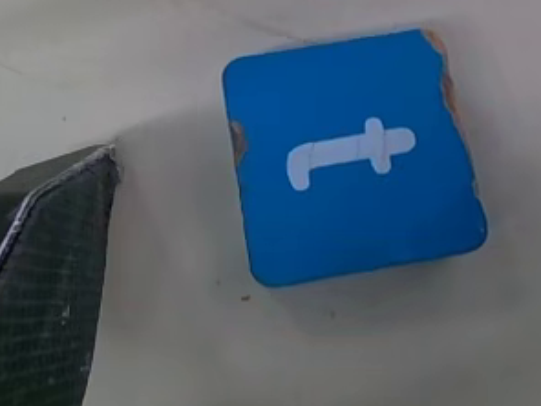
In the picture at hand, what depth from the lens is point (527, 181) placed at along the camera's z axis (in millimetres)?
100

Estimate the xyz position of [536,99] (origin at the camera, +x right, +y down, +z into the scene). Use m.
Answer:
(0.039, -0.015, 0.103)

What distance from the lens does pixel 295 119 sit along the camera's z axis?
9.6 centimetres

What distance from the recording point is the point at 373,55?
98 mm

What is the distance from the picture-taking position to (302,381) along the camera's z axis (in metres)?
0.099

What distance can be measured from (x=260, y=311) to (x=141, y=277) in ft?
0.056

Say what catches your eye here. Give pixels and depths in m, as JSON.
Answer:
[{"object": "loose block", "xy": [351, 152], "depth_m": 0.094}]

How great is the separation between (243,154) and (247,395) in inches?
1.26

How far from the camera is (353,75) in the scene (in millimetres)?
97

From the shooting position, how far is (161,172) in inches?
4.10

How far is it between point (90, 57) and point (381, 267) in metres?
0.053

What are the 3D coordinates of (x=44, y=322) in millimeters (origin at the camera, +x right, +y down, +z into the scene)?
(-23, 12, 76)

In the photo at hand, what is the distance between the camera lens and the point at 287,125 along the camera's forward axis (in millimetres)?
96

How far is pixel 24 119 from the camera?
0.349ft

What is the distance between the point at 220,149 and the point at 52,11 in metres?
0.034
